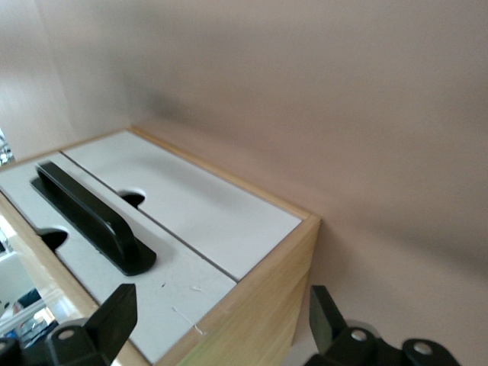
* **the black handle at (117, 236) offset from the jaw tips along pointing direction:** 0.065 m.
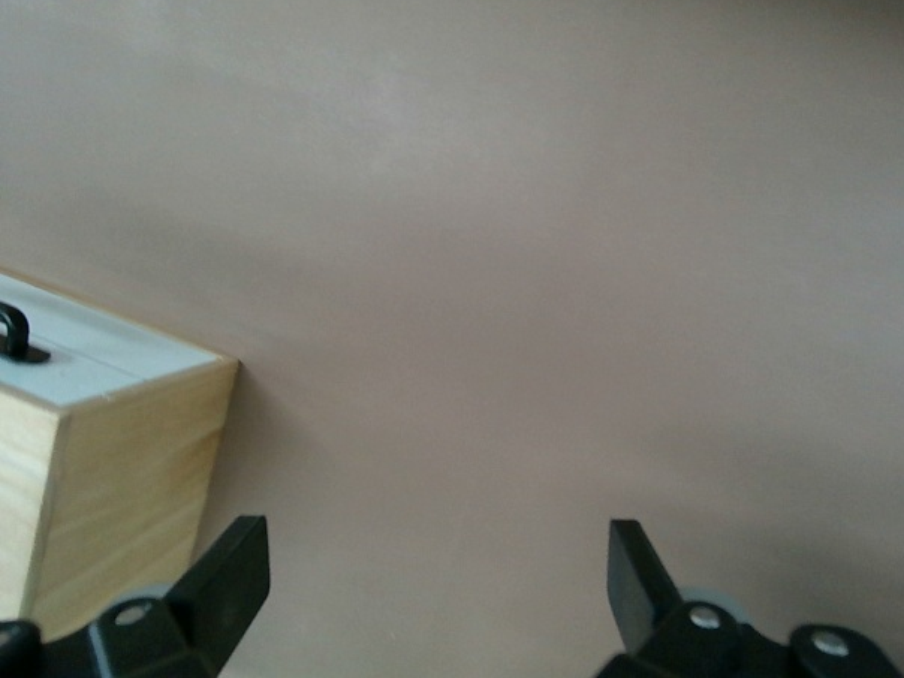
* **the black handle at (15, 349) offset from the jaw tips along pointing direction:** 0.278 m.
